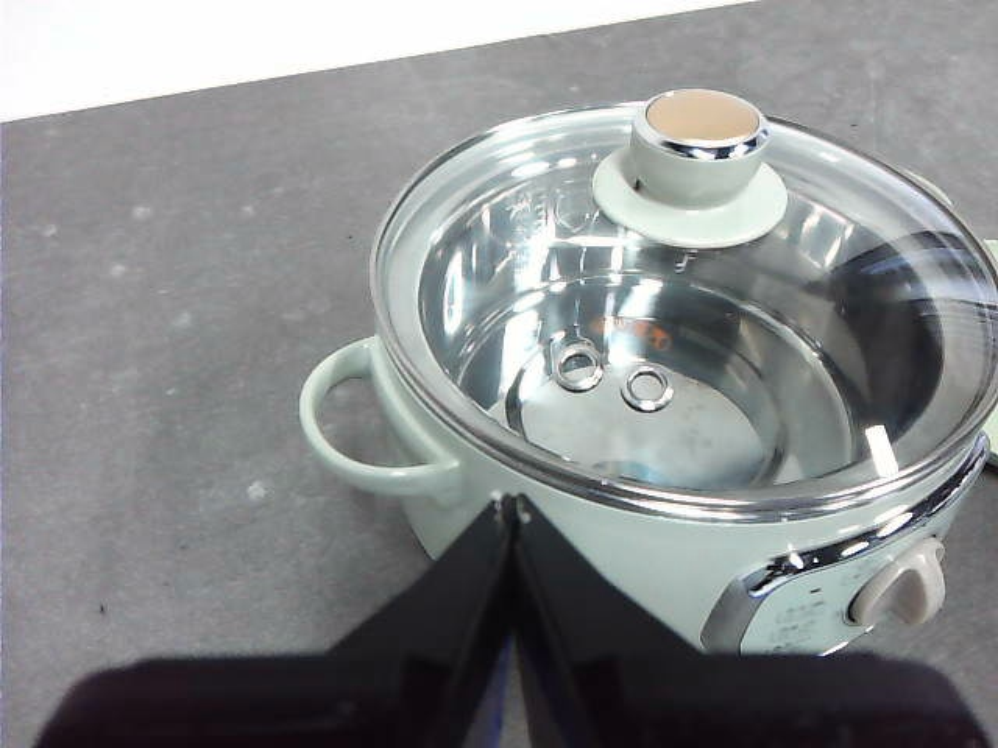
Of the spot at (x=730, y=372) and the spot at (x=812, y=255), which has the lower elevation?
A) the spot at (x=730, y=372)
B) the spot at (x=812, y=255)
A
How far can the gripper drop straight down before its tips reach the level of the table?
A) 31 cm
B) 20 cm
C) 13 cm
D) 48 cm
B
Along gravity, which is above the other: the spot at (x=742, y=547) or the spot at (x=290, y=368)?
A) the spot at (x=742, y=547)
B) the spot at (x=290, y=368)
A
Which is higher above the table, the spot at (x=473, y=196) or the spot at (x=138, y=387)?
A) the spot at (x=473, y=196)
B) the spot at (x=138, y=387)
A
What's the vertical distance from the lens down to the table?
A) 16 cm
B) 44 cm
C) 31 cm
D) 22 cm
C
